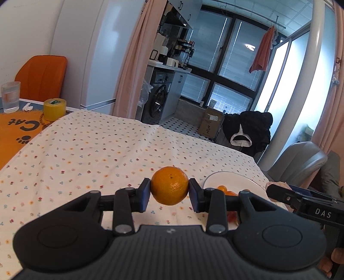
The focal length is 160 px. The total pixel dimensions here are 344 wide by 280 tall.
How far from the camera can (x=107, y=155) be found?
13.63 inches

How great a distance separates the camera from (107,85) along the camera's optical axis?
100.4cm

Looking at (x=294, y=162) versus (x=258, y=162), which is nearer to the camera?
(x=294, y=162)

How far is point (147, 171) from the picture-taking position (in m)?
0.346

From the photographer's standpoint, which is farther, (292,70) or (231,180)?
(292,70)

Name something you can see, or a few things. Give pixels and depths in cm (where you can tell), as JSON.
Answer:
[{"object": "flowered tablecloth", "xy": [107, 146], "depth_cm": 37.4}, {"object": "water glass", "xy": [11, 97]}, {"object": "clear glass plate", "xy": [228, 177]}, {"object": "orange cat mat", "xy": [15, 131]}, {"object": "yellow tape roll", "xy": [54, 106], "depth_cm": 37.5}]

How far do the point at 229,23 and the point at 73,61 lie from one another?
265.9 centimetres

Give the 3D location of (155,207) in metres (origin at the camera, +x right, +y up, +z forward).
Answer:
(-0.027, -0.113, 0.268)

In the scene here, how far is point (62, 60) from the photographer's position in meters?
0.751

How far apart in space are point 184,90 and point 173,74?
0.848m

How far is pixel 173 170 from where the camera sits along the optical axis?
0.482 feet

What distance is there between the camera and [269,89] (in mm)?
1854

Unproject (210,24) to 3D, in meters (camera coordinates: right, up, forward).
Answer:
(0.715, 2.160, 2.246)

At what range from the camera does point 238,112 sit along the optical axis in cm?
266.0

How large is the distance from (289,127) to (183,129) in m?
1.720

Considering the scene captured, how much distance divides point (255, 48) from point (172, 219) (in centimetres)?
293.6

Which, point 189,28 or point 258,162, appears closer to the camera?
point 258,162

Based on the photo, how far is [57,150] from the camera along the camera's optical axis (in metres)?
0.284
